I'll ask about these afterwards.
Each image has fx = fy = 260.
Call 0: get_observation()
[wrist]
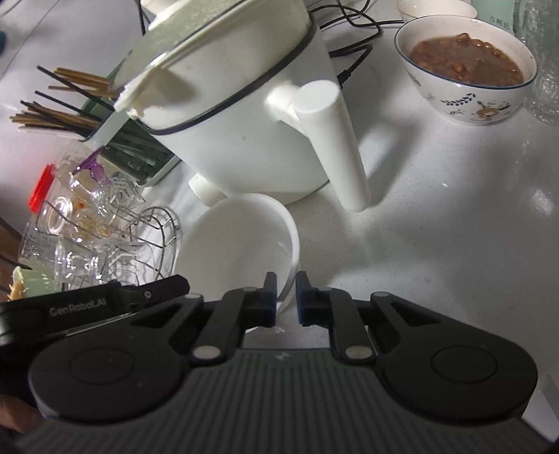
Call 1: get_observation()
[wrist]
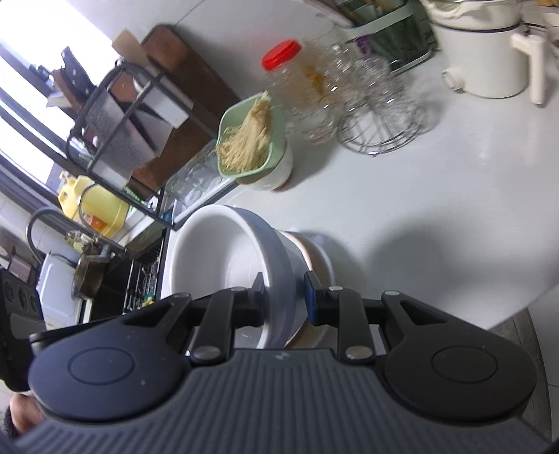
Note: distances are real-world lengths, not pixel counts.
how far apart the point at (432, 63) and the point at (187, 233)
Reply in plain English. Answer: approx 54.9 centimeters
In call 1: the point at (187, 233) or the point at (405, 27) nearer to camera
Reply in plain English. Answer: The nearer one is the point at (187, 233).
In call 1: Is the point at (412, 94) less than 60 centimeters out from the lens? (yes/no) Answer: Yes.
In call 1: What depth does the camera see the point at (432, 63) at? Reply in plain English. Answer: Looks like 40.5 centimeters.
